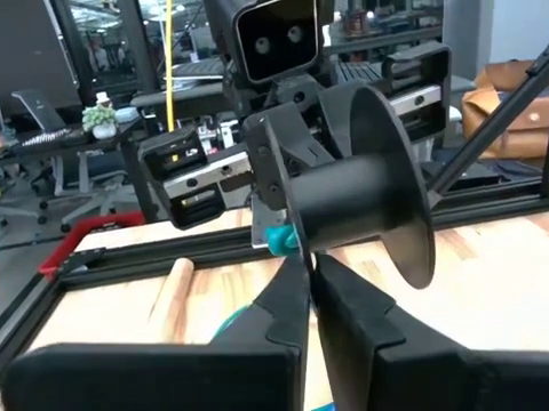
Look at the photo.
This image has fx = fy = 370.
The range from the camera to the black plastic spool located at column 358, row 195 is 122 millimeters.
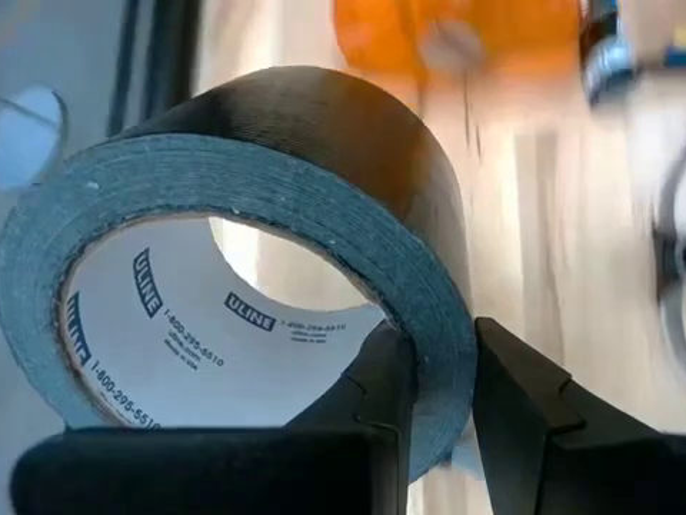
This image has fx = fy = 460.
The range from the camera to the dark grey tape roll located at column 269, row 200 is 81 millimeters.
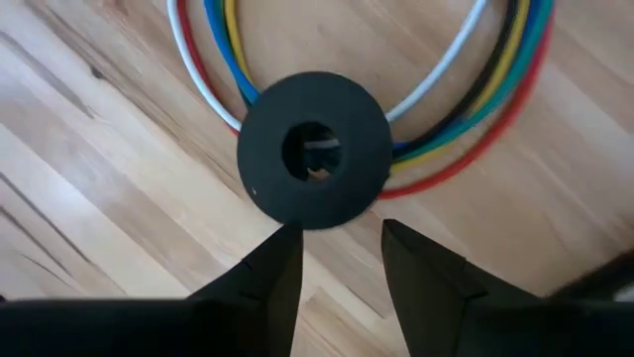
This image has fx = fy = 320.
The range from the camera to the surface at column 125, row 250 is 251 millimeters.
